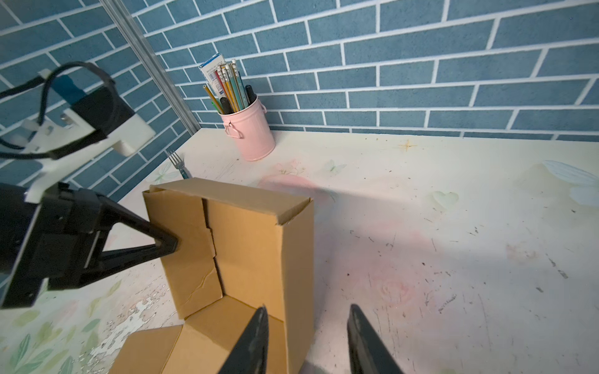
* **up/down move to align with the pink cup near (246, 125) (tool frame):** 9 millimetres up
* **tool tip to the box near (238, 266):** 187 millimetres
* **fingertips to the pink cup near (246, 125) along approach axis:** 413 millimetres
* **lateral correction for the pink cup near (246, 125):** left
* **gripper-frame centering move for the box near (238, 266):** 79 millimetres left, 103 millimetres down
